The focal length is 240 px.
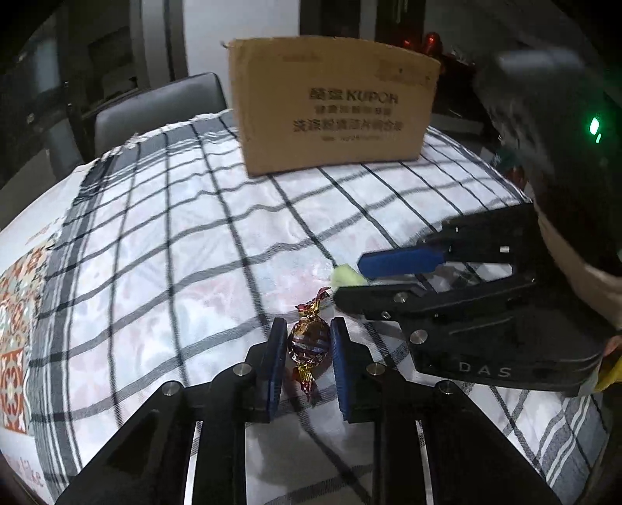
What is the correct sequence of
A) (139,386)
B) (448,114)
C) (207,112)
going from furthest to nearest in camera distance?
(448,114) > (207,112) > (139,386)

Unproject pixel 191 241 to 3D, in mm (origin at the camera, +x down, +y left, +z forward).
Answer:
(-19, 99, 185)

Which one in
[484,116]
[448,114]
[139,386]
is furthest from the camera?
[484,116]

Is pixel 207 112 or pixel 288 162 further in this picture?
pixel 207 112

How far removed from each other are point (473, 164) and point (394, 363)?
0.381 m

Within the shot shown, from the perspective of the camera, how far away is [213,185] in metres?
0.238

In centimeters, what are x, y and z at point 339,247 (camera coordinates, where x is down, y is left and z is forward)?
(-1.3, -2.4, 18.4)

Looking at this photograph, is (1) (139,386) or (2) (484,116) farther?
(2) (484,116)

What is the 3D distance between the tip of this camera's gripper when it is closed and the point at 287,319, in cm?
1.9

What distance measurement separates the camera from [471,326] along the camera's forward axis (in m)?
0.071

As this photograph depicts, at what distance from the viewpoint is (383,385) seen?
0.070 meters

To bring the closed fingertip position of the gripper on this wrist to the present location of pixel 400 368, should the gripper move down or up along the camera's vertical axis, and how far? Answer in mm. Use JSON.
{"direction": "down", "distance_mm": 27}

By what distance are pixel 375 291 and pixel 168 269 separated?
15.3 centimetres

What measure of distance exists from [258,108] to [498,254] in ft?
0.727

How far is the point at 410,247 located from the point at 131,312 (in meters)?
0.200

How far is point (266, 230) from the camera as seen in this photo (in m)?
0.193

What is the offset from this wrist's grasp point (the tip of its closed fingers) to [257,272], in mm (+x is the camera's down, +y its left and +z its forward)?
(-29, 36, 36)

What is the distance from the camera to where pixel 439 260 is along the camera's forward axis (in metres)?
0.125

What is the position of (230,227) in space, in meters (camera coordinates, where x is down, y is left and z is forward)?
(-0.032, 0.067, 0.195)

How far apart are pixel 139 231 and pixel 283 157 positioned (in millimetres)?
168

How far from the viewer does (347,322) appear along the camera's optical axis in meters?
0.143

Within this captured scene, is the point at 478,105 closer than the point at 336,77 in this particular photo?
No

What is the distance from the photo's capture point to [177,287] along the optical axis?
0.156 metres

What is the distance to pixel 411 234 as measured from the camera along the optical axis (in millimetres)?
196

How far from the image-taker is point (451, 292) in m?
0.086

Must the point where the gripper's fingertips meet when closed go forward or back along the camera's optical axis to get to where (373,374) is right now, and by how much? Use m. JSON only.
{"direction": "back", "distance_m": 0.055}

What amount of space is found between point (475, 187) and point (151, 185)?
0.437 metres
